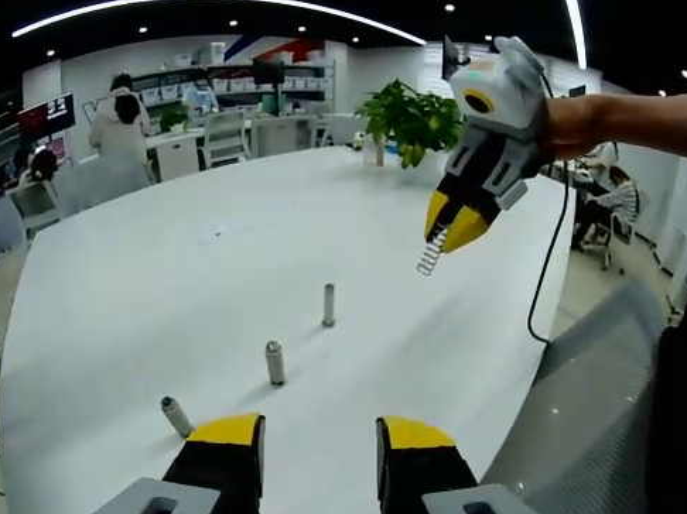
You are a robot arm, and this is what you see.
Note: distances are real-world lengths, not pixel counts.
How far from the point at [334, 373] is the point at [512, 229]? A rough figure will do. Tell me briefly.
About 62 cm.
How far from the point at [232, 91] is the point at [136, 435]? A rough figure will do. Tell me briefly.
About 597 cm.
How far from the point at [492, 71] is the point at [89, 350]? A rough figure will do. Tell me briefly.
About 54 cm.
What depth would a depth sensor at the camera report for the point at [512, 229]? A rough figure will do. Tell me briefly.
Somewhere near 69 cm.
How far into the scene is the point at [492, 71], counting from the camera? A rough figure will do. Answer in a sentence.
The depth is 18 cm.
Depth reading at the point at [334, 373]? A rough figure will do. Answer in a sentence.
The camera is 30 cm from the point at [334, 373].
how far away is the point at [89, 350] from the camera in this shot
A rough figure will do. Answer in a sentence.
It's roughly 28 cm from the lens.
